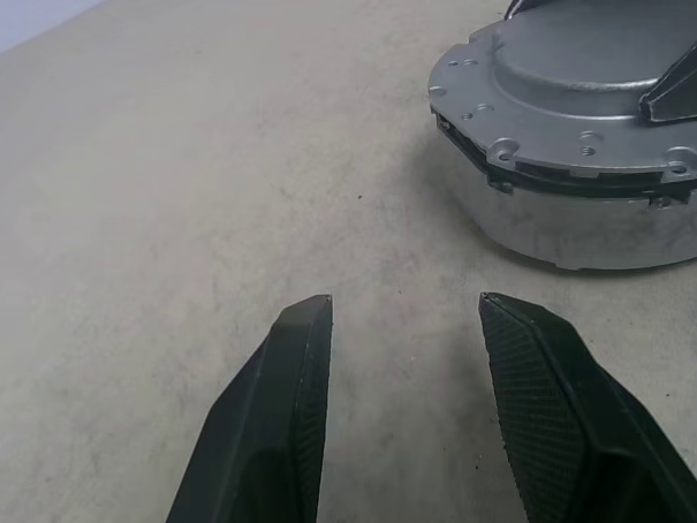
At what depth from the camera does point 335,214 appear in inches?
5.75

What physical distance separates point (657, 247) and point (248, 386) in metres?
0.088

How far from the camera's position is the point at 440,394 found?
0.321ft

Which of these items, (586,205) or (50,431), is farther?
(50,431)

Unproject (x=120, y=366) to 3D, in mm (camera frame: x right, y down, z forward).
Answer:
(-65, 30, 129)

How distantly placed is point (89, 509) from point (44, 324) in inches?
2.78

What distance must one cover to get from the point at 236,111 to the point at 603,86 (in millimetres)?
154

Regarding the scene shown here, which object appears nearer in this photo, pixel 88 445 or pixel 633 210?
pixel 633 210

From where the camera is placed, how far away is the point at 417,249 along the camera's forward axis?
128 millimetres

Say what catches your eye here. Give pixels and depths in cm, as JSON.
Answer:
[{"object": "shiny housing wall", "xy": [597, 226], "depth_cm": 9.2}, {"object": "lid", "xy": [585, 89], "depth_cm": 9.3}]

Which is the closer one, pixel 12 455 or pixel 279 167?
pixel 12 455

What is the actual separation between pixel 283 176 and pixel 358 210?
0.120 feet

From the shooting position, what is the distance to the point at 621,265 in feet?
0.331

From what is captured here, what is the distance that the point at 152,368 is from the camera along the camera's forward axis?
0.126m

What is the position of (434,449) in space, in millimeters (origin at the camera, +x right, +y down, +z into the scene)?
(18, 38, 91)

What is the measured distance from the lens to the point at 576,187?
0.089m

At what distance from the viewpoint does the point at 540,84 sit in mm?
99

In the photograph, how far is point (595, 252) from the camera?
0.326ft
